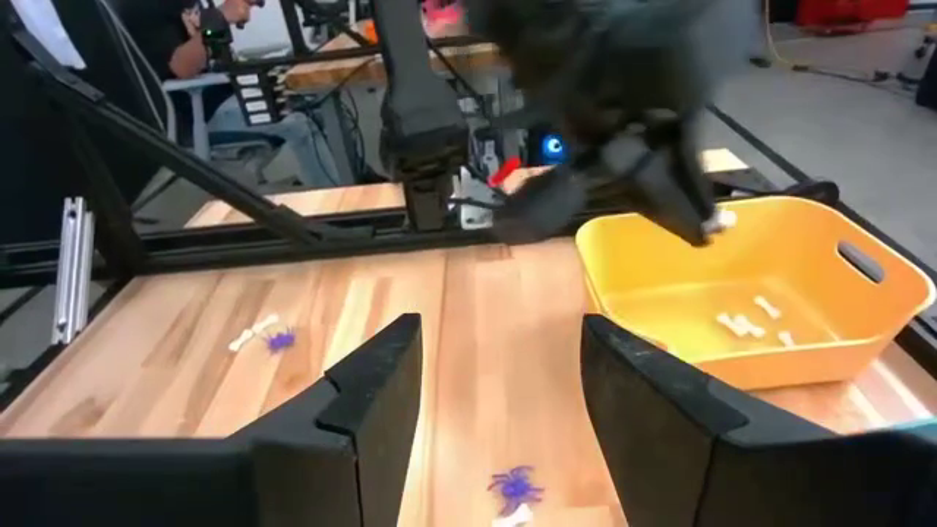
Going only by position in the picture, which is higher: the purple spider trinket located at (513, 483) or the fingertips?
The fingertips

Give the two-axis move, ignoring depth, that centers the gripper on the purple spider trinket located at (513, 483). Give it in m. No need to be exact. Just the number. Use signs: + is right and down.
(0.02, 0.18)

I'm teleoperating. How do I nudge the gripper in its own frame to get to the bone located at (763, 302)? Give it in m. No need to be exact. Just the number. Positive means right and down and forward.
(0.24, 0.12, 0.26)

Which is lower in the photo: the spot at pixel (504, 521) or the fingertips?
The spot at pixel (504, 521)

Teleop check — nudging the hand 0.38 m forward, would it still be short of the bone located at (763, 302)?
No

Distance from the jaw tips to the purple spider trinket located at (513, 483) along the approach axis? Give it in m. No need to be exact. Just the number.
0.13

